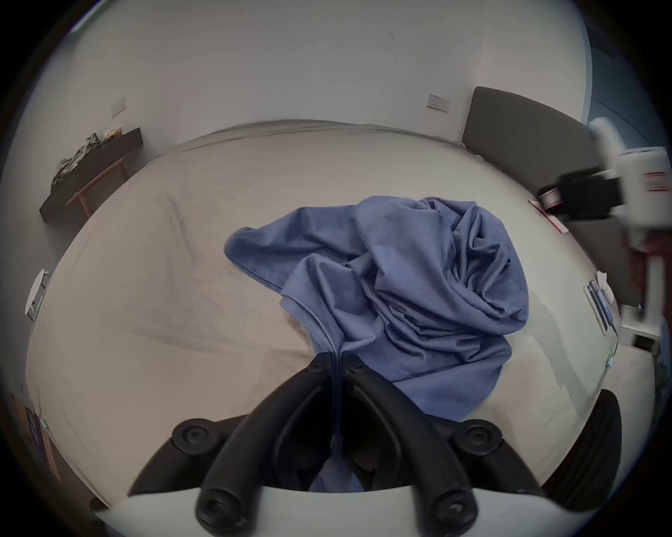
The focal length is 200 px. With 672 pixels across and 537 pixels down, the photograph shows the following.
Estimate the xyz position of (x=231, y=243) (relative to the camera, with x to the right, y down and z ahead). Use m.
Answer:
(-0.125, -0.031, 0.216)

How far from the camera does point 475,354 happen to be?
0.138 meters

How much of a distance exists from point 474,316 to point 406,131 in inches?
49.94

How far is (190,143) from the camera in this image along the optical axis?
2.514 feet

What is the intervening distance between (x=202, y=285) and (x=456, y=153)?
1187 millimetres

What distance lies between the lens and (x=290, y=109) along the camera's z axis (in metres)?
0.891

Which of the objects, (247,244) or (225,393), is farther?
(247,244)

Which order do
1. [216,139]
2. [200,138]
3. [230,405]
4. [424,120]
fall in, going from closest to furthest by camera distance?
[230,405] < [216,139] < [200,138] < [424,120]

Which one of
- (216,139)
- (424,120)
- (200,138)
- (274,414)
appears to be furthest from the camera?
(424,120)

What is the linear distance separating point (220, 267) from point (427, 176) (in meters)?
0.521

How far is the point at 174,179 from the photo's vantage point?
1.376 feet

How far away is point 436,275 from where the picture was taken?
15.0 cm

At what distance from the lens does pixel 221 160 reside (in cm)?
49.3

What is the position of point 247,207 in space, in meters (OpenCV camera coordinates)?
(-0.152, -0.106, 0.307)

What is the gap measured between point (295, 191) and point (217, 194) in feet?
0.551

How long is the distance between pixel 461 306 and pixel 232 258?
9.69 inches

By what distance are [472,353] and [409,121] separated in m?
1.406

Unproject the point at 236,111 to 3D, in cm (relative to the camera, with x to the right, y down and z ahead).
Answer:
(-58.5, -92.7, 82.1)

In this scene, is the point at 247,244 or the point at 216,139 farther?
the point at 216,139

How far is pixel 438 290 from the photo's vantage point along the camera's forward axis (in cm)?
14.9

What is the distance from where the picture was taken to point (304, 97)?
849 millimetres

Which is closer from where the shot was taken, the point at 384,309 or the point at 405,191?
the point at 384,309

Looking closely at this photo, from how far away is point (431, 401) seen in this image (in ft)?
0.393
